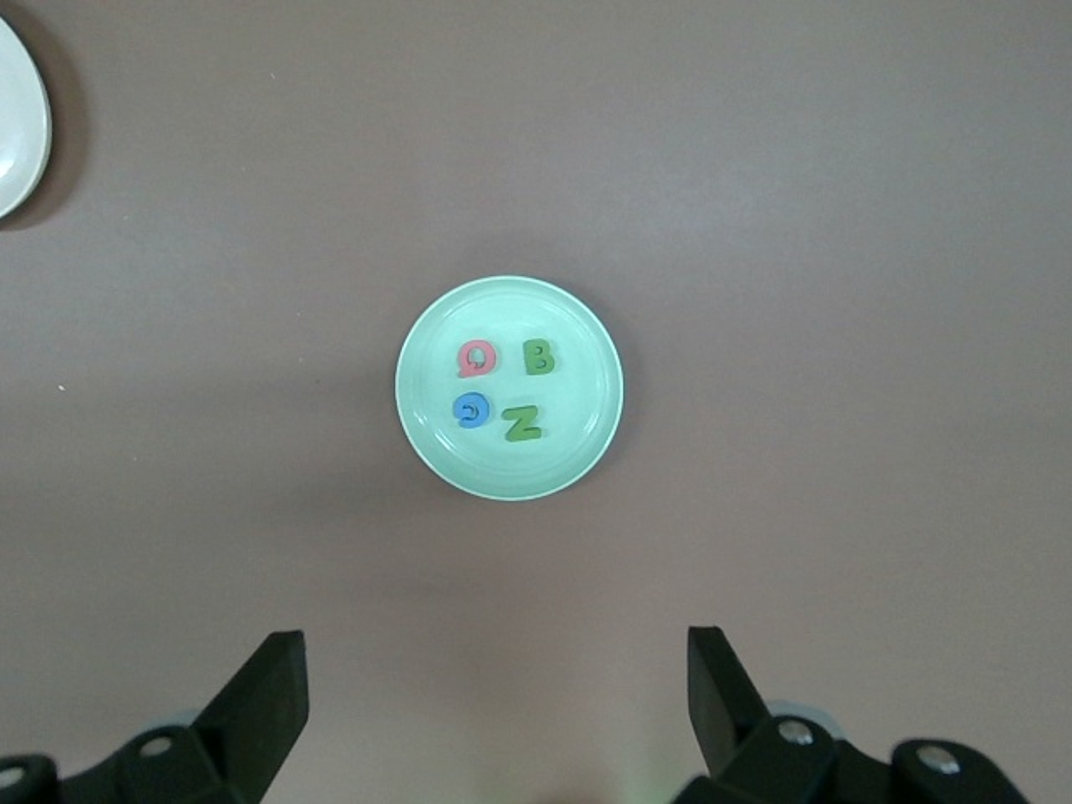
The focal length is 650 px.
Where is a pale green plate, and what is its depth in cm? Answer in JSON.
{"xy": [508, 381], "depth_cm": 58.2}
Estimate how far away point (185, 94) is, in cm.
55.5
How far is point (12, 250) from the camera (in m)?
0.590
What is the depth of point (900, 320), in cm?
55.7
